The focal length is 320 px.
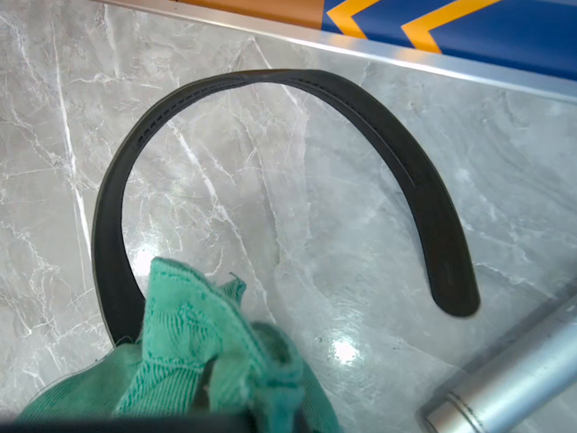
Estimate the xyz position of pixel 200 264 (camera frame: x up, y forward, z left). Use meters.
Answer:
(-0.040, 0.284, 0.081)

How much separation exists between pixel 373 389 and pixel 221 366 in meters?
0.216

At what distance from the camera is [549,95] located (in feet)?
1.108

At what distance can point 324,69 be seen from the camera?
1.131ft

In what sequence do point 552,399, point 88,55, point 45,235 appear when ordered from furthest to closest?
1. point 88,55
2. point 45,235
3. point 552,399

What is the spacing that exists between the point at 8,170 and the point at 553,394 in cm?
50.8

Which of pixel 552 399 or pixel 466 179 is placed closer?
pixel 552 399

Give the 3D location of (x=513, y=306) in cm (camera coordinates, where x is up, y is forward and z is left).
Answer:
(-6.4, 28.1, -17.3)

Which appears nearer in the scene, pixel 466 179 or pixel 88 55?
pixel 466 179

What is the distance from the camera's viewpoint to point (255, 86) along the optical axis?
1.112ft

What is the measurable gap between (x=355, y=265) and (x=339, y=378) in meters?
0.083

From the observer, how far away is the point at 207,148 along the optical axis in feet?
1.041

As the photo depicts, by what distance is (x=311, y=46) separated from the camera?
1.164ft

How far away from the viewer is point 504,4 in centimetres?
31.4

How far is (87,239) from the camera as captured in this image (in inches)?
11.37

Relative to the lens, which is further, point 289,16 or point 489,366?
point 289,16

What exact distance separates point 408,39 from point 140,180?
330mm

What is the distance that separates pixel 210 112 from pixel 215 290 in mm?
279

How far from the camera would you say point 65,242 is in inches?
11.32

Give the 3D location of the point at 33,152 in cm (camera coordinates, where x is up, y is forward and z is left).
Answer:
(6.6, 31.5, 28.3)

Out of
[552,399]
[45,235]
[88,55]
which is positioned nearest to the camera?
[552,399]

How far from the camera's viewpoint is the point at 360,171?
12.25 inches

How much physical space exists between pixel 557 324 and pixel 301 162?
21.9 centimetres
